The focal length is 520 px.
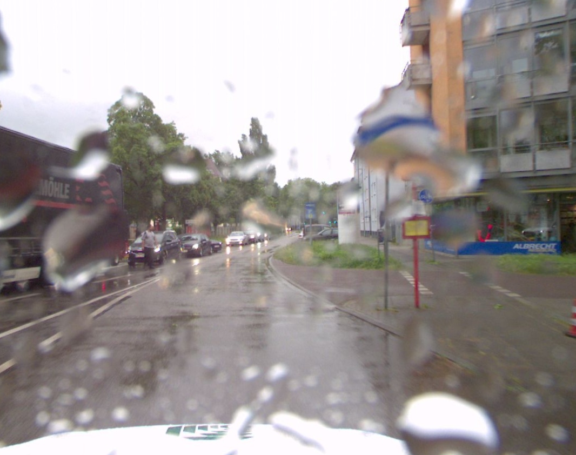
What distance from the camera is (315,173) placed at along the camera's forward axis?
33.3ft

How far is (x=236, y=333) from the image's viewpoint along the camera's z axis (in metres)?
7.57

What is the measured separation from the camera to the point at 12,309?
39.4 ft

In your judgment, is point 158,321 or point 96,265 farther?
point 96,265

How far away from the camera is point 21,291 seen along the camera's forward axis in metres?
12.4

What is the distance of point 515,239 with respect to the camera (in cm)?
2385

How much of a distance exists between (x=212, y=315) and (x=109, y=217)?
10.2m

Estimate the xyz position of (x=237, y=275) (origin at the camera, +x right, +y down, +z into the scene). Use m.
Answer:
(-1.85, 1.61, 17.50)

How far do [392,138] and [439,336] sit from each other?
381 centimetres

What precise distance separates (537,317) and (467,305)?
142 cm

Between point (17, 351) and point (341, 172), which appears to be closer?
point (17, 351)

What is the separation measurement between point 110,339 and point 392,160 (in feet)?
19.5

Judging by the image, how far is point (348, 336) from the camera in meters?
9.91

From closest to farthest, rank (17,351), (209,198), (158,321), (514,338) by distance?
(17,351)
(514,338)
(158,321)
(209,198)

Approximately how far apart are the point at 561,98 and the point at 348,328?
15629mm

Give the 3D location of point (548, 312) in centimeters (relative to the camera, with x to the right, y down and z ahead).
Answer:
(437, 146, 1005)

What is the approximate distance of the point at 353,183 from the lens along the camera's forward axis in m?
10.1

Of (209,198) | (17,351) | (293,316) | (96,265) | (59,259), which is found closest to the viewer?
(17,351)

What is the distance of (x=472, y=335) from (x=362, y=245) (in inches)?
109

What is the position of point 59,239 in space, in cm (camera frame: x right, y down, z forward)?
(-673, 36, 1430)

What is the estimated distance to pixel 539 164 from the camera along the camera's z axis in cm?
2141

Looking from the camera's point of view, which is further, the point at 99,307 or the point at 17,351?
the point at 99,307

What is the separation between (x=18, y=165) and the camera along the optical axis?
39.3 feet
